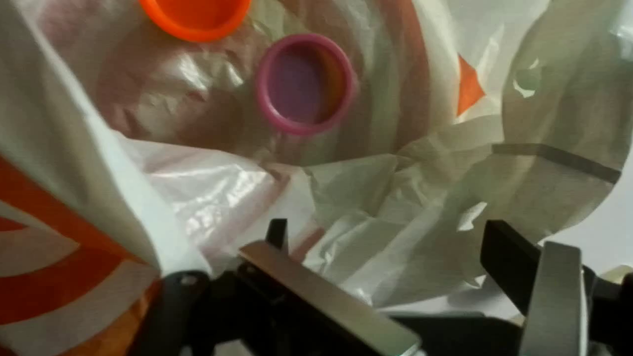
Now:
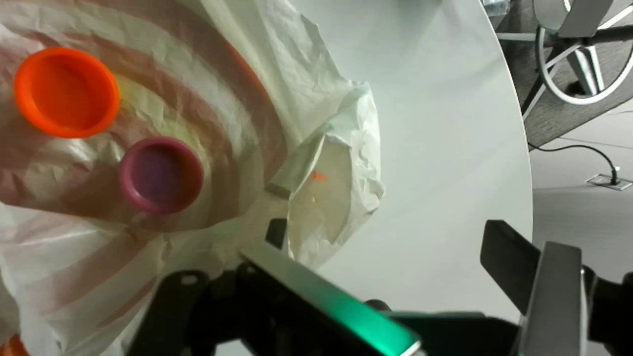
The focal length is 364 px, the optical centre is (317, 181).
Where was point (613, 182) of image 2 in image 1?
out of view
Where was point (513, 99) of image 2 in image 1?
out of view
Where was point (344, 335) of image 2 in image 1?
on the gripper
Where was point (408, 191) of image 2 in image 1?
hidden
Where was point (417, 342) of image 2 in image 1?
on the gripper
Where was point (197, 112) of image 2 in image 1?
[322, 17]
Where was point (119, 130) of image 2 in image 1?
[235, 47]
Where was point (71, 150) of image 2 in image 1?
[184, 76]
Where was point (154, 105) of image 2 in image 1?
[273, 13]
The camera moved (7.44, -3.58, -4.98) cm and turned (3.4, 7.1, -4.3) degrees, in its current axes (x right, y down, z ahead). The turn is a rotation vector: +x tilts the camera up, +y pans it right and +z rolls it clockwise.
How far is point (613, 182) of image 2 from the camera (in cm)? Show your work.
In image 1: out of view, so can't triangulate
Estimated depth ~ 145.0 cm
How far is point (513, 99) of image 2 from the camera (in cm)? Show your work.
In image 1: out of view, so can't triangulate
Estimated depth ~ 36.0 cm
